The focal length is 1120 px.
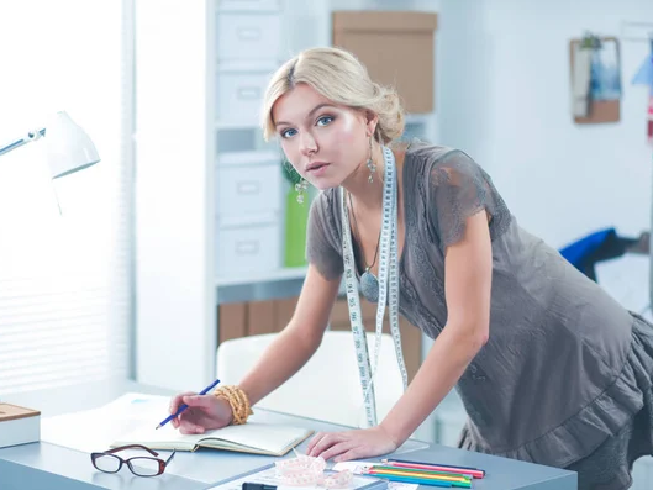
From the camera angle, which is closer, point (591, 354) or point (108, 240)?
point (591, 354)

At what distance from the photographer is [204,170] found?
350cm

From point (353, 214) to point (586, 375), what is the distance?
55 centimetres

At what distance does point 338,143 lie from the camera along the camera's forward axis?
6.30ft

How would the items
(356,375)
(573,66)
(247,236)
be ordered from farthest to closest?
(573,66)
(247,236)
(356,375)

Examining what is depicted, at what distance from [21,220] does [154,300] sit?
524 mm

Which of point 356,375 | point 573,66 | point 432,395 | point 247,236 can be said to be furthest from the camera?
point 573,66

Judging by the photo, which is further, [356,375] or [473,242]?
[356,375]

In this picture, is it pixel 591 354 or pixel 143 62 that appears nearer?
pixel 591 354

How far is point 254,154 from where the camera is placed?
360 centimetres

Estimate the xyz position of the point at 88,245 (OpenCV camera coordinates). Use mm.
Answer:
(-794, 0, 3723)

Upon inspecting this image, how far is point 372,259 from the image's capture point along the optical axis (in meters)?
2.15

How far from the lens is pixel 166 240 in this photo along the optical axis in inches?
145

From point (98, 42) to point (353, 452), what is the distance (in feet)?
7.49

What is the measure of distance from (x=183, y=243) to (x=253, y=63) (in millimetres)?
623

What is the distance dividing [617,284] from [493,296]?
186cm

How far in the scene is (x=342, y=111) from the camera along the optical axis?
6.34ft

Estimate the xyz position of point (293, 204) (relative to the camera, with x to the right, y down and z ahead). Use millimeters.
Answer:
(-113, -138, 3796)

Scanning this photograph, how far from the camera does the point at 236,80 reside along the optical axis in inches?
140

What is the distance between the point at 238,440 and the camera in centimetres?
191

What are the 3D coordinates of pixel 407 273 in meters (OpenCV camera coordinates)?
(0.15, 0.05, 2.07)

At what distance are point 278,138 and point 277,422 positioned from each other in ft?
1.79

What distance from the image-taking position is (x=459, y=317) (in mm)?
1908
